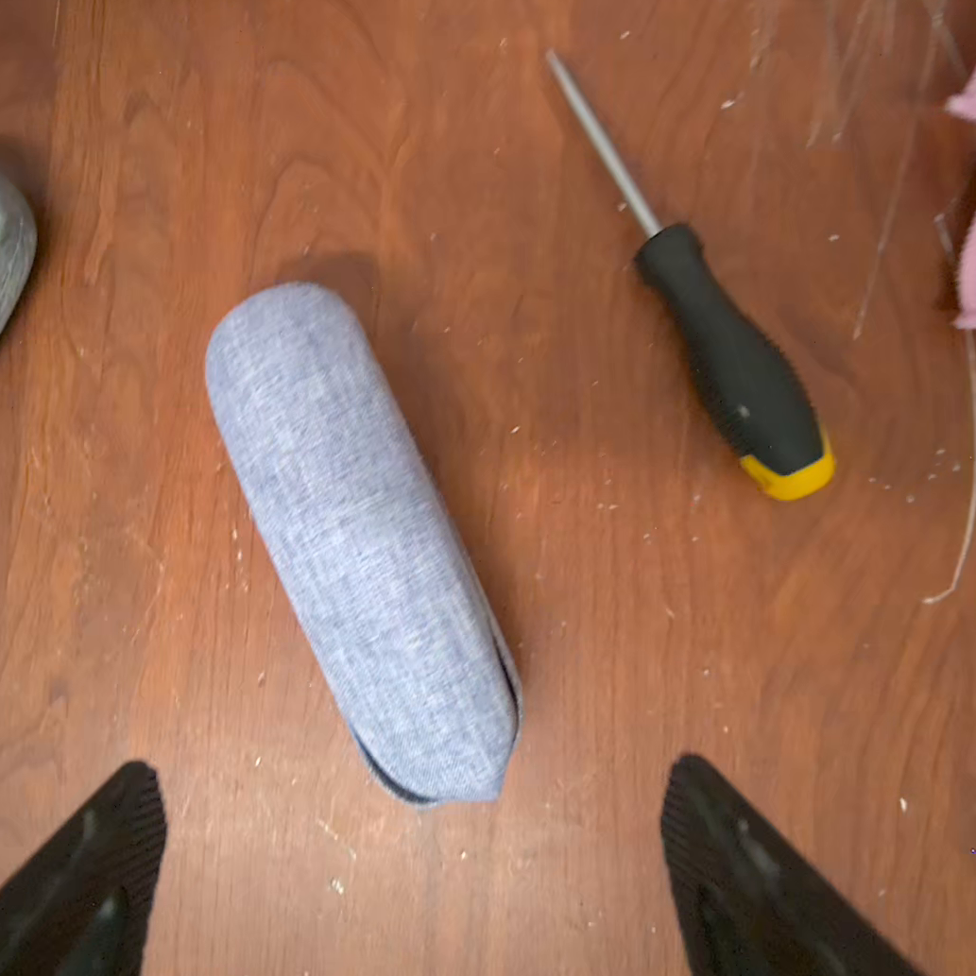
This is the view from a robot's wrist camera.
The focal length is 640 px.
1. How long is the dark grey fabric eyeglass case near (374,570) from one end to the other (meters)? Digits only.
0.160
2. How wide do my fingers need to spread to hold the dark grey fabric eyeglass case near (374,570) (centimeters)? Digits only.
5.6
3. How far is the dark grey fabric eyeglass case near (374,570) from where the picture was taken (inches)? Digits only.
7.4
